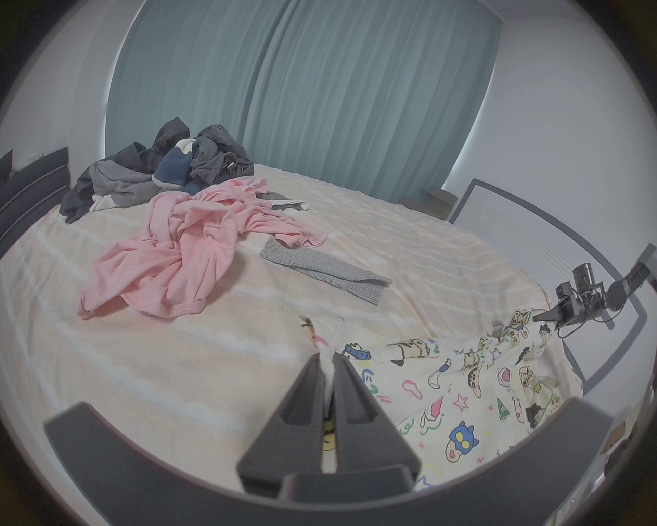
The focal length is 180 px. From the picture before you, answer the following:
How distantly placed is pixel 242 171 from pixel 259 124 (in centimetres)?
99.2

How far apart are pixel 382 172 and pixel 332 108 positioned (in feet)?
2.02

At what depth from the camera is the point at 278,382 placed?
0.15 meters

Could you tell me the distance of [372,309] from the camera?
0.27 m

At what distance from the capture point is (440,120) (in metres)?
1.06

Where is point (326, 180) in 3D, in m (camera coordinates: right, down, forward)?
(-0.018, -0.644, 1.310)

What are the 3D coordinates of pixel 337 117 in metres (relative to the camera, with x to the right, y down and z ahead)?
(0.066, -1.025, 1.030)

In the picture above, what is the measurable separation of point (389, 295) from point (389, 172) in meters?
1.34

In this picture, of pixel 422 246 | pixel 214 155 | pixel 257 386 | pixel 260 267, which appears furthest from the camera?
pixel 422 246

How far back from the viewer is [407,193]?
1.51 m

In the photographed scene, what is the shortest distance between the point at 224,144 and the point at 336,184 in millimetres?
1093

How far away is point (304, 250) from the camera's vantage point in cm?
32.8

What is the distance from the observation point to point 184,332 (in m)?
0.15

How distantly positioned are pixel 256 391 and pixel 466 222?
61.49 inches

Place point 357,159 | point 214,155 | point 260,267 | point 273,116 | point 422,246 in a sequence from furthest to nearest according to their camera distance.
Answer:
1. point 357,159
2. point 273,116
3. point 422,246
4. point 214,155
5. point 260,267

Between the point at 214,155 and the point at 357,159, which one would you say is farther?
the point at 357,159

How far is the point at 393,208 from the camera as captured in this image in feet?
3.28

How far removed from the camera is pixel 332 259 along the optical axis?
0.33 m

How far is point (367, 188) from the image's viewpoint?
1.37 m

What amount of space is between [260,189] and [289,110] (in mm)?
994

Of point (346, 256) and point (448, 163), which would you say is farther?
point (448, 163)

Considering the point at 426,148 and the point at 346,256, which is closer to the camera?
the point at 346,256

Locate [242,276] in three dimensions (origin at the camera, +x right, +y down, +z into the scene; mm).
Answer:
(-124, 19, 241)
